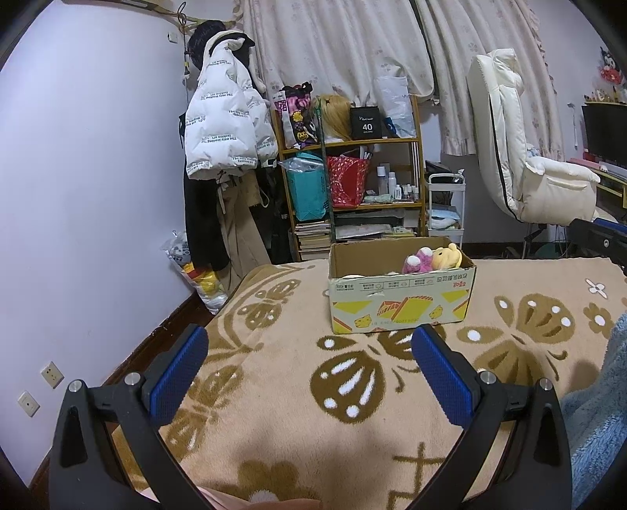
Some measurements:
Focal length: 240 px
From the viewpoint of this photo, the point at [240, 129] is 834 mm away.
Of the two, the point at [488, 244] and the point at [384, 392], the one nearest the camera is the point at [384, 392].
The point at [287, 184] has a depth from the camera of 1154 mm.
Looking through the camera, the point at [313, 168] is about 1073 mm away.
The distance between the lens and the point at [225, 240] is 1160 mm.
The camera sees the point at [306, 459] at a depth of 208 mm.
